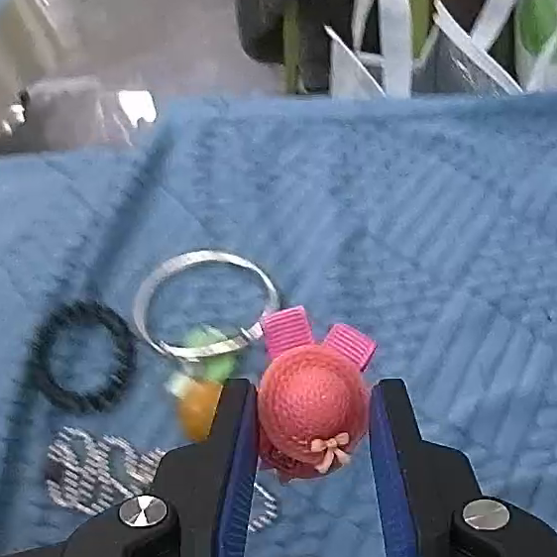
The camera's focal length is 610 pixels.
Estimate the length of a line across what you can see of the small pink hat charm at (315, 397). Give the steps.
Actual size ≈ 3.0 cm
Opposite edges: (313, 477), (318, 337)
Size in the image = √((318 - 313)² + (477 - 337)²) = 140 px
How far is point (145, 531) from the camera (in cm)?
7.4
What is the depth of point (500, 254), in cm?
30.0
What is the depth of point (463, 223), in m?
0.312
